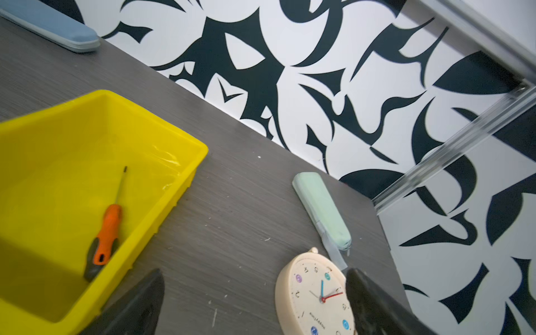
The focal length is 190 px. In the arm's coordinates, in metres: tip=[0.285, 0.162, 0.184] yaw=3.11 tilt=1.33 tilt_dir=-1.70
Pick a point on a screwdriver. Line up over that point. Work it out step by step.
Screwdriver: pixel (105, 244)
Spot straight below the gripper: below the image
Error right in the image ≈ -0.118 m
Error up in the image ≈ 0.068 m
Image right, in the arm's axes = (cos(yaw), sin(yaw)) = (cos(3.11), sin(3.11)) = (-1.000, 0.032)
Image up, in the arm's axes = (-sin(yaw), cos(yaw)) = (-0.032, -1.000)
Move = error right · image right + error up · image up = -0.118 · (-1.000, 0.032) + 0.068 · (-0.032, -1.000) = (0.116, -0.072) m
New position = tip + move = (0.285, 0.162) + (0.116, -0.072) = (0.401, 0.090) m
Length of the move = √(0.116² + (-0.072)²) = 0.137 m
Lined up before the move (within 0.02 m)? 0.137 ≥ 0.02, so no
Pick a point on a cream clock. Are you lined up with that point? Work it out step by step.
Cream clock: pixel (313, 311)
Spot straight below the gripper: below the image
Error right in the image ≈ 0.142 m
Error up in the image ≈ 0.031 m
Image right, in the arm's axes = (cos(yaw), sin(yaw)) = (cos(3.11), sin(3.11)) = (-1.000, 0.032)
Image up, in the arm's axes = (-sin(yaw), cos(yaw)) = (-0.032, -1.000)
Move = error right · image right + error up · image up = 0.142 · (-1.000, 0.032) + 0.031 · (-0.032, -1.000) = (-0.143, -0.026) m
New position = tip + move = (0.285, 0.162) + (-0.143, -0.026) = (0.142, 0.136) m
Length of the move = √((-0.143)² + (-0.026)²) = 0.145 m
Lined up (within 0.02 m)? 0.145 ≥ 0.02, so no
